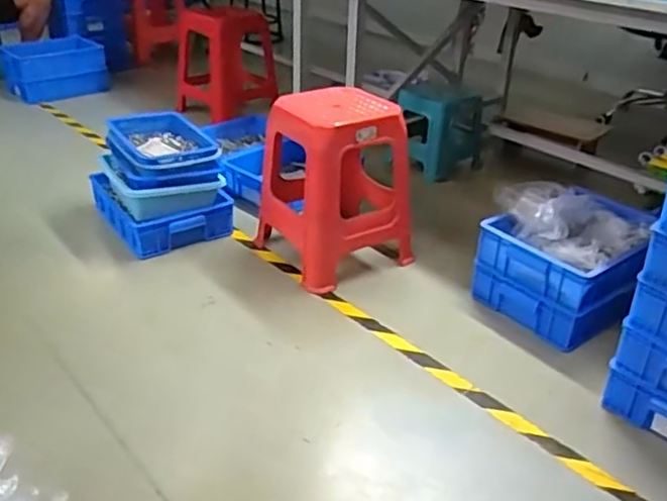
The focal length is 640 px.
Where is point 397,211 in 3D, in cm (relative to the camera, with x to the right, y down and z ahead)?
(16.5, -10.1, 165.5)

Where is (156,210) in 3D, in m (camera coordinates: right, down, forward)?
(-0.479, -0.108, 1.726)

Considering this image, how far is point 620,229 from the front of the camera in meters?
1.518

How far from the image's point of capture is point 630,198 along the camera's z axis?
6.668 ft

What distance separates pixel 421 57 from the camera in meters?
2.313

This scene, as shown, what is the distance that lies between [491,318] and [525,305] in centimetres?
9.8

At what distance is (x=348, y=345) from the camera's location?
4.722 ft

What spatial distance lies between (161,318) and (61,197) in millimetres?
790

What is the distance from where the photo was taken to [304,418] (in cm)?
125.7

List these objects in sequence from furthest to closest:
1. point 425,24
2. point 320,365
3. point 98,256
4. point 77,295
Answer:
point 425,24 → point 98,256 → point 77,295 → point 320,365

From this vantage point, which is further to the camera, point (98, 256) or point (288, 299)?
point (98, 256)

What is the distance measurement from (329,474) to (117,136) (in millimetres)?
1108

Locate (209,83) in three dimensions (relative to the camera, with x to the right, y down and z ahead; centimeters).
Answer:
(-52.1, -70.1, 267.5)

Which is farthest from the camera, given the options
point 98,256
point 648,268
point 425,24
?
point 425,24

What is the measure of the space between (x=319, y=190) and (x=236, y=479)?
0.695 metres

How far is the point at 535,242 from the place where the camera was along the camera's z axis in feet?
4.777

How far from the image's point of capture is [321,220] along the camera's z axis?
1.553 m

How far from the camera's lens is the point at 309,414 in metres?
1.263

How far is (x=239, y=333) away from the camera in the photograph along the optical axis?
1.473m

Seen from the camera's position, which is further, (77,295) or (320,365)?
(77,295)

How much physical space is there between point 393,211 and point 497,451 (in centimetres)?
67.4

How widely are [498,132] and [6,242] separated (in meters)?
1.751

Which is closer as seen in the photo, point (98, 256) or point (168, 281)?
point (168, 281)
